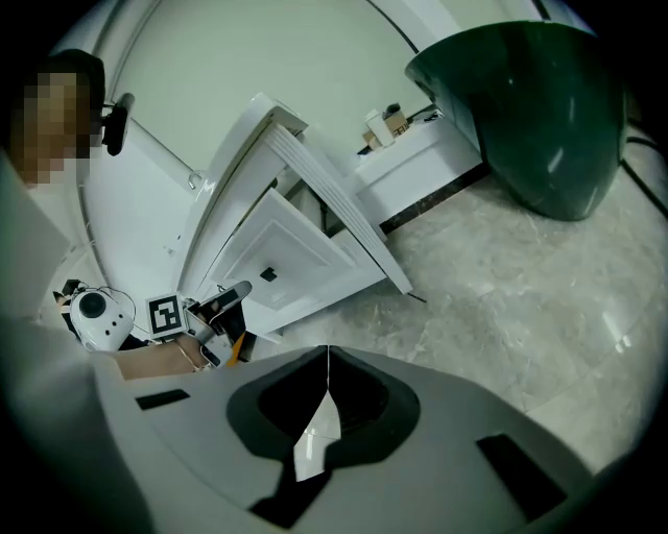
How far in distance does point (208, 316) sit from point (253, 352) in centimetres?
126.8

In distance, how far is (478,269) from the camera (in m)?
0.477

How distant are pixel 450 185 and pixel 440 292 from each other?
2.069 feet

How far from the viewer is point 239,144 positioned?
24.5cm

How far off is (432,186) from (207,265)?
3.780 feet

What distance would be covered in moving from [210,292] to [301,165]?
708mm

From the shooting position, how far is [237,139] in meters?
0.237

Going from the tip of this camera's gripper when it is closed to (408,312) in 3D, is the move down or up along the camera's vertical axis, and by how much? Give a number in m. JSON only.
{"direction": "down", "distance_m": 0.124}

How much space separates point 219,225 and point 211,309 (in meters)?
0.313

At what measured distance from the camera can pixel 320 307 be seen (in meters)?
0.724

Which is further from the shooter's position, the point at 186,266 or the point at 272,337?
the point at 272,337

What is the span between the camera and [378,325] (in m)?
0.651

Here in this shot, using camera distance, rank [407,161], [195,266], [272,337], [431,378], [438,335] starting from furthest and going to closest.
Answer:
[272,337], [407,161], [195,266], [438,335], [431,378]

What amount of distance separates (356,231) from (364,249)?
3.15 inches

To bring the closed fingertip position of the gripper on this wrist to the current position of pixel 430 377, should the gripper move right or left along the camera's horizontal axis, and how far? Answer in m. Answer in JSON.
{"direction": "right", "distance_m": 0.056}

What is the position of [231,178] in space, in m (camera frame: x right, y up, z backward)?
(-0.256, 0.228, -0.327)

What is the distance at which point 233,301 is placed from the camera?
0.250 m

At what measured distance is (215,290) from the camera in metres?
0.636

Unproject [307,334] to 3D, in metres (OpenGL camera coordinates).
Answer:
(-0.152, -0.396, -0.908)

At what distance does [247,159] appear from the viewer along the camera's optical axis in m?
0.300

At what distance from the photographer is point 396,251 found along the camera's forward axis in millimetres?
817

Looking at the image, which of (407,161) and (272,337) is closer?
(407,161)

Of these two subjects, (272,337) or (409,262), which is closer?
(409,262)

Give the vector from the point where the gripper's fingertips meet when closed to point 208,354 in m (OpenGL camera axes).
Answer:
(-0.189, -0.081, -0.086)

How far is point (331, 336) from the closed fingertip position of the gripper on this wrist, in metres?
0.740

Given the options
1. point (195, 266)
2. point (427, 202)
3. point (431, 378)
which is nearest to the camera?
point (431, 378)

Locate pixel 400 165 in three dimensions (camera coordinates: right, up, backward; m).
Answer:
(0.341, 0.523, -0.675)
